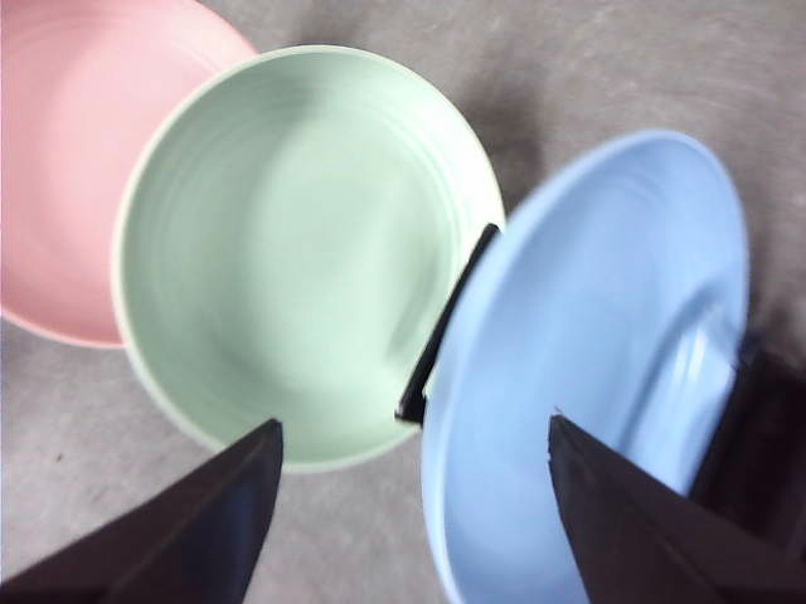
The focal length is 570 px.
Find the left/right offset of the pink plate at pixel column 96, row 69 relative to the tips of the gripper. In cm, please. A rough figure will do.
That's 17cm to the left.
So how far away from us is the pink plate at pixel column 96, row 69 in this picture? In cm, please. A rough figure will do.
31cm.
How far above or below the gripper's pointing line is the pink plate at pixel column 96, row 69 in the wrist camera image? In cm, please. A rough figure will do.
Shift 8cm up to line up.
